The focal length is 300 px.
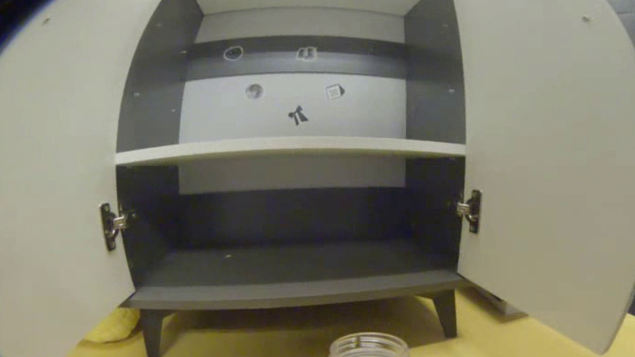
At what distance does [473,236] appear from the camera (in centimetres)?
34.7

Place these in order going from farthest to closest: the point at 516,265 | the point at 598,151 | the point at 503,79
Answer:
the point at 503,79
the point at 516,265
the point at 598,151

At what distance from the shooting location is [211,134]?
2.062ft

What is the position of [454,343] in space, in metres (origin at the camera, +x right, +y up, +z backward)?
(0.206, -0.282, -0.341)

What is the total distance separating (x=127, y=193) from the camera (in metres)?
0.344

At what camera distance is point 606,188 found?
0.501 ft

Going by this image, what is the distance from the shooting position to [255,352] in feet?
1.147

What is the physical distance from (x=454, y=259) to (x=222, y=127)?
0.558m

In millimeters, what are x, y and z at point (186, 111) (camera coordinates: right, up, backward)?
(-306, 188, -622)

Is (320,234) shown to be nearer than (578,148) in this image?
No

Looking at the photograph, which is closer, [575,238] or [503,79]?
[575,238]

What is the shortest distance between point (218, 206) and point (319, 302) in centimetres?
36.0

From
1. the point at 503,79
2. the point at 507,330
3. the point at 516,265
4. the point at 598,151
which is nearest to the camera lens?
the point at 598,151

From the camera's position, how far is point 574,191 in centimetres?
19.0

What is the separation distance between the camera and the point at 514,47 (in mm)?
267

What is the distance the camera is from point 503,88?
298 millimetres

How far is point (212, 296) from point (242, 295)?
4.2cm

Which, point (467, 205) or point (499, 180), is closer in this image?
point (499, 180)

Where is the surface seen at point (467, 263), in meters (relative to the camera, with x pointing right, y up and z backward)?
(0.209, -0.129, -0.351)

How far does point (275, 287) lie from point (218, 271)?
0.117 m

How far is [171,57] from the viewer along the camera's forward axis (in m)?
0.502

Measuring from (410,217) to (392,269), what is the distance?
0.630ft

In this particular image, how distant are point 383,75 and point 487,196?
1.467 feet
